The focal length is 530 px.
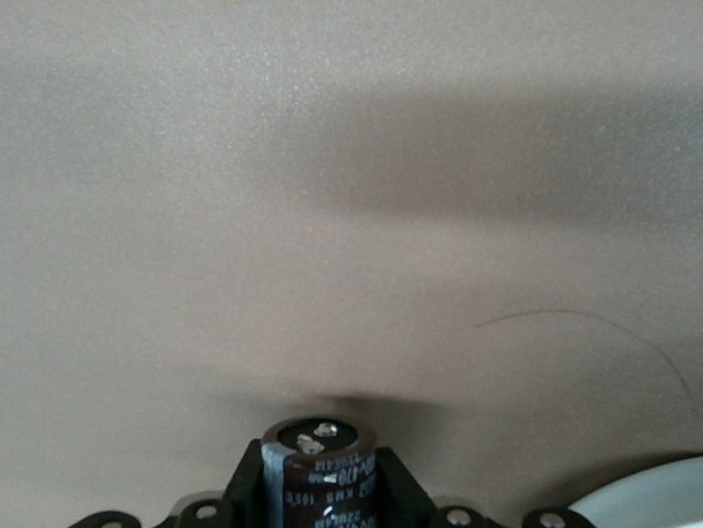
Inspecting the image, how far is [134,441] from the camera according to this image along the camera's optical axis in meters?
0.178

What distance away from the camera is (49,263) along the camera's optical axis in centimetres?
16.7

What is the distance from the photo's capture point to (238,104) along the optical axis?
0.146m

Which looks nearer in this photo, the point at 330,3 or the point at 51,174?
the point at 330,3

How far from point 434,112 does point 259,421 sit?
107 mm

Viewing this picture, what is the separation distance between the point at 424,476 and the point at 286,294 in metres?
0.072

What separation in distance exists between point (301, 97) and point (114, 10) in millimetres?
56

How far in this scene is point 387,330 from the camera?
15.4 cm

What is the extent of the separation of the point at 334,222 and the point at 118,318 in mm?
77

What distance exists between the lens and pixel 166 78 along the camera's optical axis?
0.147 meters

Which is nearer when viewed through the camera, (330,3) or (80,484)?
(330,3)

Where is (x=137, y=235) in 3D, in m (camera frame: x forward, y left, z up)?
(0.160, 0.064, 0.008)

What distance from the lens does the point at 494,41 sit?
0.132m

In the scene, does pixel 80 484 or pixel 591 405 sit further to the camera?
pixel 80 484

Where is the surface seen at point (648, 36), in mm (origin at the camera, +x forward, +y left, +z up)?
(126, -70, 54)

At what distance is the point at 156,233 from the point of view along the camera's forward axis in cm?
15.9

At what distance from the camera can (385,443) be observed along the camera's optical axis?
16.3cm
